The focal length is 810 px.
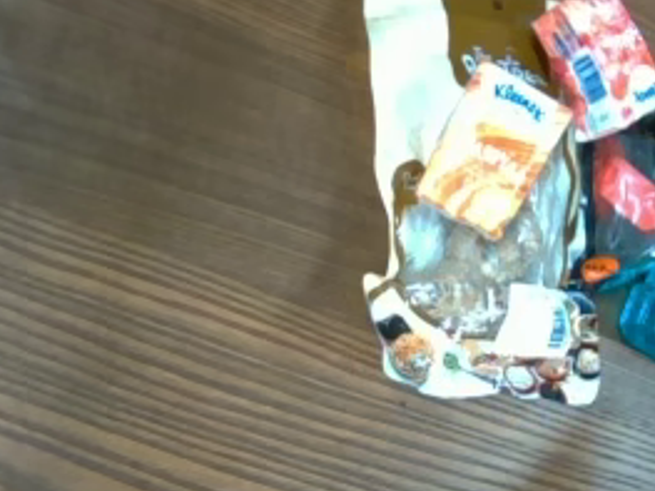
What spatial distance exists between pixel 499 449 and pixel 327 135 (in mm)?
202

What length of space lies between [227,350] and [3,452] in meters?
0.116

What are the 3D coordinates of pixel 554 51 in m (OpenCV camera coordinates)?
(0.120, -0.101, 0.433)

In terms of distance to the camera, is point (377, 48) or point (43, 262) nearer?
point (43, 262)

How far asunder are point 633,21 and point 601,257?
15.5 centimetres

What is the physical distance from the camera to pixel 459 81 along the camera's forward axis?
0.430 meters

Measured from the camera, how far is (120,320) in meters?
0.396

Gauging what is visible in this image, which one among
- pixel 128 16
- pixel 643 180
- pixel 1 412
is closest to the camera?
pixel 1 412

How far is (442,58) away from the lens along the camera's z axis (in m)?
0.432

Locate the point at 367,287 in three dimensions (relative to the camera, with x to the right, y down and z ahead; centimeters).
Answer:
(2.1, 2.3, 43.0)

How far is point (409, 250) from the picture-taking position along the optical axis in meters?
0.423

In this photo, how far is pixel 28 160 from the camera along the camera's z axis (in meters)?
0.388

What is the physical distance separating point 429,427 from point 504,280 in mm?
92

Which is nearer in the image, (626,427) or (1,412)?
(1,412)

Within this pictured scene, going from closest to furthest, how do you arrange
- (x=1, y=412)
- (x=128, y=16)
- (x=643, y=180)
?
(x=1, y=412) < (x=128, y=16) < (x=643, y=180)

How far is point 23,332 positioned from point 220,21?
0.594 ft

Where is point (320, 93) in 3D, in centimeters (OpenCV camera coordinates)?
(-0.4, -7.8, 43.2)

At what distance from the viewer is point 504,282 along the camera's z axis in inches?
16.89

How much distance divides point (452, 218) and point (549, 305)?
0.081 m

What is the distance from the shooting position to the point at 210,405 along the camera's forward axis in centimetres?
40.7

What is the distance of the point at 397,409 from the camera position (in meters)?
0.438

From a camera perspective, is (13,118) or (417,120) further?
(417,120)

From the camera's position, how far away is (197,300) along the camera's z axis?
408mm
